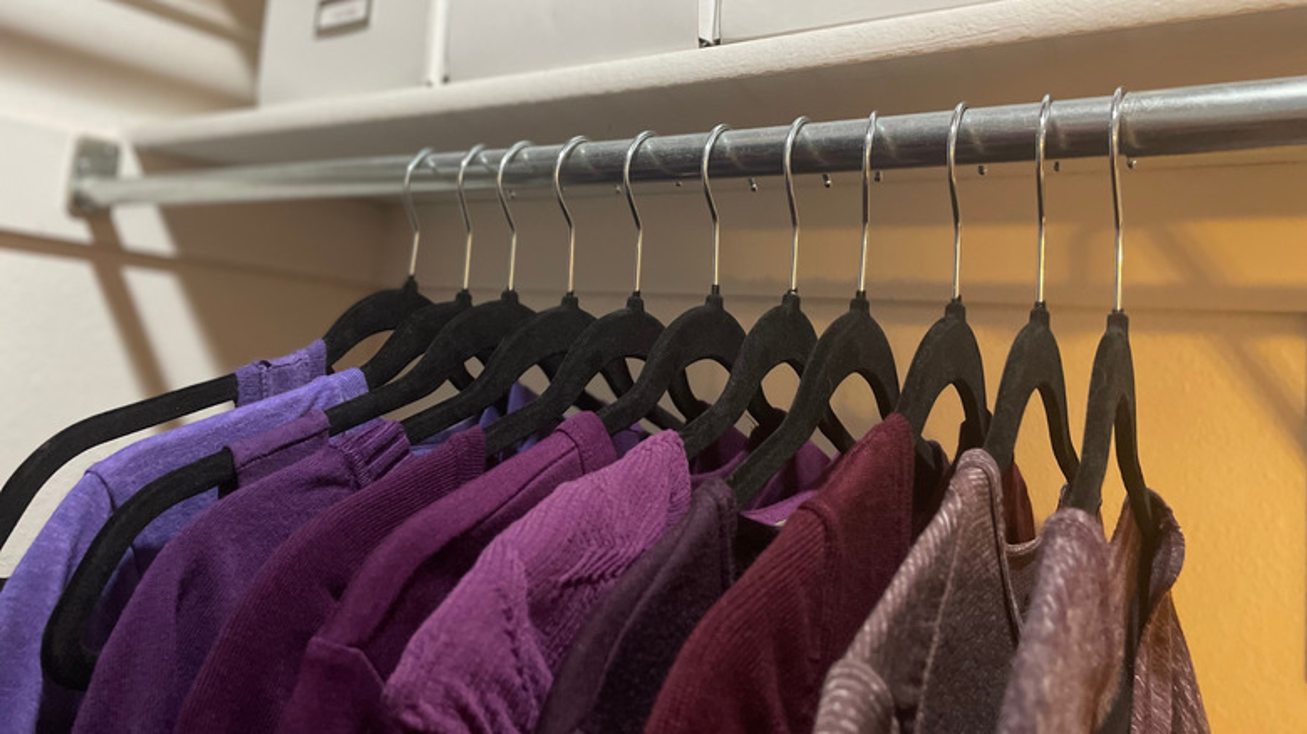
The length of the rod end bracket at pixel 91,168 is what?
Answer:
About 0.059 m.
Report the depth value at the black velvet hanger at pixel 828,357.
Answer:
About 0.617 m.
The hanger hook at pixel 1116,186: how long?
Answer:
About 0.096 m.
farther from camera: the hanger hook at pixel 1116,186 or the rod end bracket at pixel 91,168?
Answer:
The rod end bracket.
